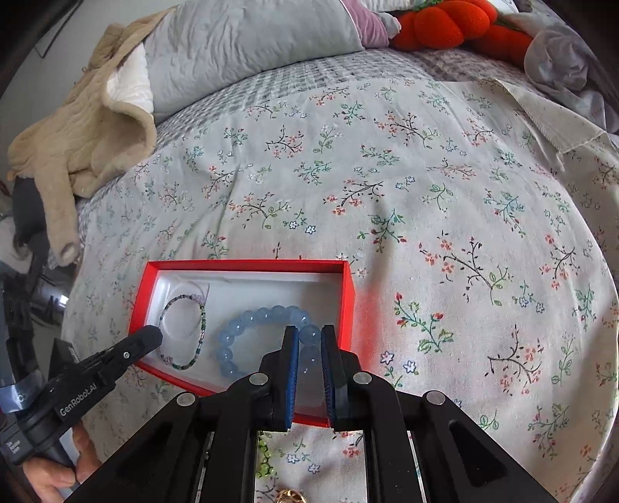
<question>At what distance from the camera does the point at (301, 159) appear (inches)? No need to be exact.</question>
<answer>11 in.</answer>
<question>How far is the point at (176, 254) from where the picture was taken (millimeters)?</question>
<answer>258 mm.</answer>
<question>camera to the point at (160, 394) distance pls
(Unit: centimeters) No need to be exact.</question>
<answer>20 cm.</answer>
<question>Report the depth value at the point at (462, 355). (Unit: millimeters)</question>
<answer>137 mm.</answer>
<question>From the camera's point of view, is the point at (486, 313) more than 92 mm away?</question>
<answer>Yep.</answer>
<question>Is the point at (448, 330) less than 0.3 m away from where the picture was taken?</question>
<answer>Yep.</answer>
